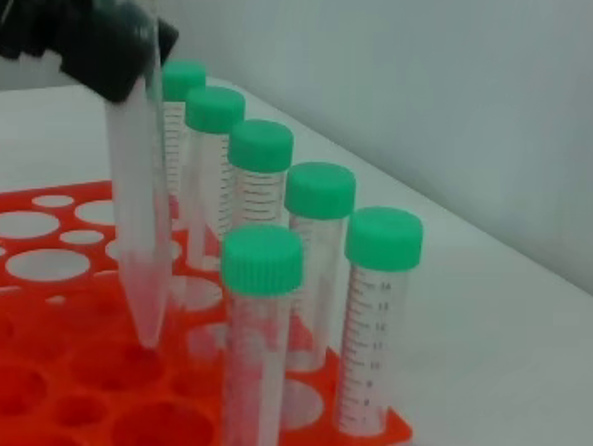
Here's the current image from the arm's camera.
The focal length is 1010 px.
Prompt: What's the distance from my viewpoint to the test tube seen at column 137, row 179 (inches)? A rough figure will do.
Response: It's roughly 12 inches from the lens.

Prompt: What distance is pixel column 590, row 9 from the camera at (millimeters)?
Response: Depth: 470 millimeters.

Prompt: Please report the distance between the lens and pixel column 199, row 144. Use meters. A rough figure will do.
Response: Somewhere near 0.35 meters.

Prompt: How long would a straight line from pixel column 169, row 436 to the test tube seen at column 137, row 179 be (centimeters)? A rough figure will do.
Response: 8 centimeters or so.

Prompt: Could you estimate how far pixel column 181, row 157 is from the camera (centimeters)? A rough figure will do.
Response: 37 centimeters, roughly.

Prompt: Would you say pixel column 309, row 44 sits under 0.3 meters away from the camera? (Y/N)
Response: N.

